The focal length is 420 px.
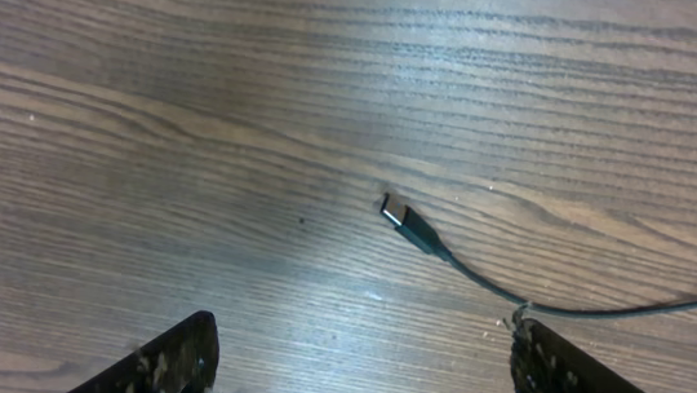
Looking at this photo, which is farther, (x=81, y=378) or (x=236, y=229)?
(x=81, y=378)

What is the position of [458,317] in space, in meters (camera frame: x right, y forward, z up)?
(0.067, 0.251, -0.073)

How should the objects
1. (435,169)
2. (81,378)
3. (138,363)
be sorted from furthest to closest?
(81,378) > (435,169) > (138,363)

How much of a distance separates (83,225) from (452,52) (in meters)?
0.21

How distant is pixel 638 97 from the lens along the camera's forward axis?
210 mm

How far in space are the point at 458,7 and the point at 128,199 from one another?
7.54 inches

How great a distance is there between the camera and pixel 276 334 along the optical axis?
0.821 ft

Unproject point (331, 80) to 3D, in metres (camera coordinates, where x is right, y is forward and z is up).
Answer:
(-0.008, 0.205, 0.056)

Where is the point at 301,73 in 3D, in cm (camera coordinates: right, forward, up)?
(-2.2, 20.3, 6.0)

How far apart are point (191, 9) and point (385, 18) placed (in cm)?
8.9

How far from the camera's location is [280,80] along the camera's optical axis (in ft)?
0.67

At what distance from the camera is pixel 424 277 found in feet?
0.79

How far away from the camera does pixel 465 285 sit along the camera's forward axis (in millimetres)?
244

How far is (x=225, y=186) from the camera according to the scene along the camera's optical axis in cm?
22.0

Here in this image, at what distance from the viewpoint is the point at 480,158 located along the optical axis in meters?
0.22

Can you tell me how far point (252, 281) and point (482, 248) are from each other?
0.13 m

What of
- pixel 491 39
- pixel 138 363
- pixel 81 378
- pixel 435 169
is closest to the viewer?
pixel 138 363

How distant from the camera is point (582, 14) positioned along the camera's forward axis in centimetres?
19.7

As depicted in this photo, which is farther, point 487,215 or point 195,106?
point 487,215

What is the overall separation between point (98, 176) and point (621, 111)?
0.896 ft

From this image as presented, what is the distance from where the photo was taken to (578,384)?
67 millimetres

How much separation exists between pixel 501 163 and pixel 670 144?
0.10 m

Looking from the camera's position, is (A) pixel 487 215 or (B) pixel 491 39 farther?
(A) pixel 487 215
